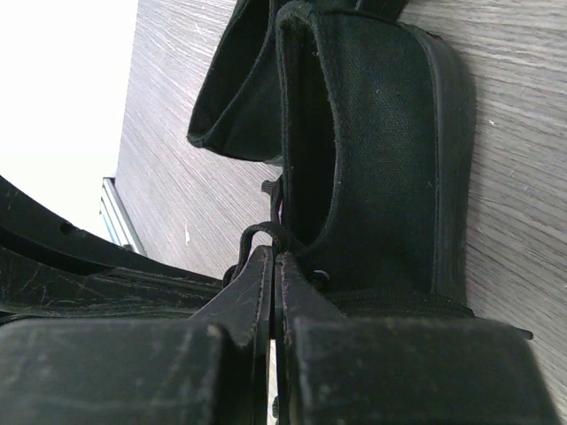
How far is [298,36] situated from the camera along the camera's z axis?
0.146m

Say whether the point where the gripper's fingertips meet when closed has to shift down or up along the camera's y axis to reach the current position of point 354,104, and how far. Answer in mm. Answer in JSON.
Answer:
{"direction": "up", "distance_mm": 56}

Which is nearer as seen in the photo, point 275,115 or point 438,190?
point 438,190

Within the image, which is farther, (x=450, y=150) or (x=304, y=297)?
(x=450, y=150)

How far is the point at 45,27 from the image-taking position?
55.9 centimetres

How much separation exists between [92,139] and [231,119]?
1.881ft

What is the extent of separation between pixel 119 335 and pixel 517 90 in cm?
16.3

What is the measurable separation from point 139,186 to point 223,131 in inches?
15.28

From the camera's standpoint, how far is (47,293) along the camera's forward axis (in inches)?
5.06

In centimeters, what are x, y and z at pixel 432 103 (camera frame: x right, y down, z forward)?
(5.5, -4.1, 14.2)

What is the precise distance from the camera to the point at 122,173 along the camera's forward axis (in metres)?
0.622

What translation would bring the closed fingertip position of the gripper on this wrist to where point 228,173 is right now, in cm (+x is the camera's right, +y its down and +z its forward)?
(-4.4, -5.1, 18.2)

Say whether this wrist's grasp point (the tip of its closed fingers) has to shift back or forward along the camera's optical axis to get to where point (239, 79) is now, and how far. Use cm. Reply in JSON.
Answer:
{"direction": "forward", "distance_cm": 5.9}

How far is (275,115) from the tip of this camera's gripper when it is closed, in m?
0.085

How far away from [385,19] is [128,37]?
21.77 inches

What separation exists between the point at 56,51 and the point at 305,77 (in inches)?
23.21

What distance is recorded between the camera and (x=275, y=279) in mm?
108

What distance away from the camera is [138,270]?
6.14 inches

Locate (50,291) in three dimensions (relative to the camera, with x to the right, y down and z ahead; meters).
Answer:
(-0.080, 0.027, 0.130)

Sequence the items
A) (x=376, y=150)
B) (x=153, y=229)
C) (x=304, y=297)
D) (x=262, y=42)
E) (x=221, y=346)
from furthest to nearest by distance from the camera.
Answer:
1. (x=153, y=229)
2. (x=262, y=42)
3. (x=376, y=150)
4. (x=304, y=297)
5. (x=221, y=346)

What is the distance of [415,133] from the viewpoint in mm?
140

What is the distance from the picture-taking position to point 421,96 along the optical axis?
14.0 centimetres

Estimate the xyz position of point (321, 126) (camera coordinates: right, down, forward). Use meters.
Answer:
(0.015, -0.035, 0.156)

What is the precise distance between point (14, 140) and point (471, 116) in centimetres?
69.5

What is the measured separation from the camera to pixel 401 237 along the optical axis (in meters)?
0.144

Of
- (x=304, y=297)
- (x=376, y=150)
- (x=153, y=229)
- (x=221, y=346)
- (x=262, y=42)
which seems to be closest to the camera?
(x=221, y=346)

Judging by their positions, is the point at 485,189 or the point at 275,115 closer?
the point at 485,189
